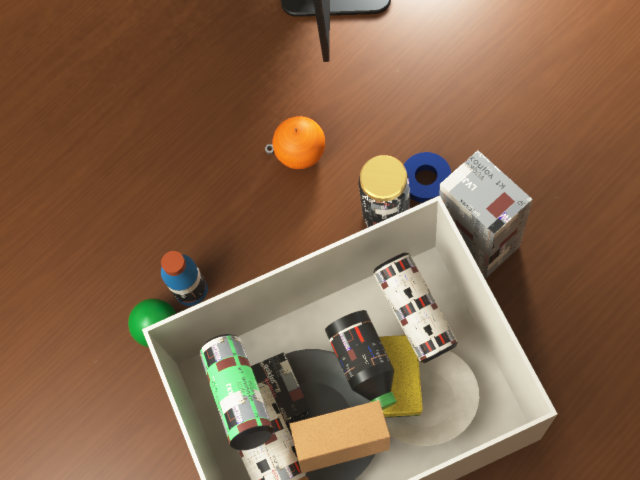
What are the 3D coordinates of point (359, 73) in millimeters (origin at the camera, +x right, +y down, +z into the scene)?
(59, -249, 1541)

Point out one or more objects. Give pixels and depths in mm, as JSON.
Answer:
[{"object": "box", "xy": [486, 211], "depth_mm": 1266}]

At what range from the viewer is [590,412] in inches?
52.61

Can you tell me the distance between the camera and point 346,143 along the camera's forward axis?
1.502 meters

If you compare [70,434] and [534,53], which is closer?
[70,434]

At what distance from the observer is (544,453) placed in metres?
1.323

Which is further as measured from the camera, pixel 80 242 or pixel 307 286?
pixel 80 242

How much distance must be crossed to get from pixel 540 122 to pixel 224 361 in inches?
23.46

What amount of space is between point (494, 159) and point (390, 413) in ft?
1.355

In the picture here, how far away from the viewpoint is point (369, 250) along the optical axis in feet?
4.364

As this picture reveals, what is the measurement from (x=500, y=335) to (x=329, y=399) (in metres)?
0.250

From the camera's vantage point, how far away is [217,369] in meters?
1.219

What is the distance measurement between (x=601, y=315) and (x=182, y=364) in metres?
0.569

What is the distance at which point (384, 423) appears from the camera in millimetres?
1203

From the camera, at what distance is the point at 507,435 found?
116.8 centimetres

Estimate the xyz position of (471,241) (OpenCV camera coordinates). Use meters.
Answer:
(0.198, 0.002, 1.347)

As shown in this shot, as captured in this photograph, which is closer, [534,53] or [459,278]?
[459,278]

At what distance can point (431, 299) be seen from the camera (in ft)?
4.208
